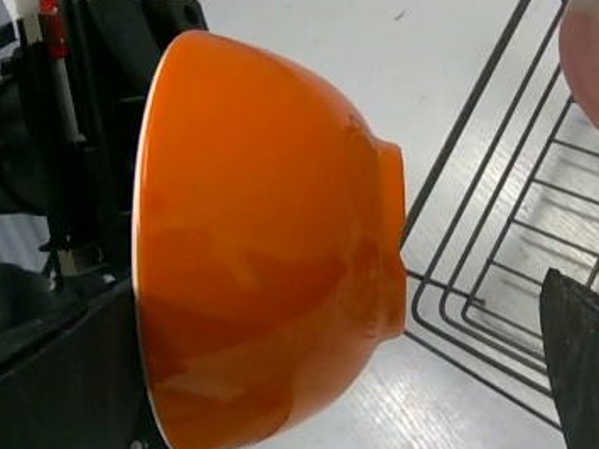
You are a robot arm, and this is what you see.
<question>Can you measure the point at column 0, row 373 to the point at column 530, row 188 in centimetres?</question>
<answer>approx 39.8 cm</answer>
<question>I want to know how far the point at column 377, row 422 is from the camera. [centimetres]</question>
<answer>Close to 44.7 cm.</answer>
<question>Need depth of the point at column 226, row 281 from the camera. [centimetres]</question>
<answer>Its depth is about 14.3 cm.</answer>
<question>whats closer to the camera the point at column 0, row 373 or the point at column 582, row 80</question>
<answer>The point at column 0, row 373 is closer.</answer>
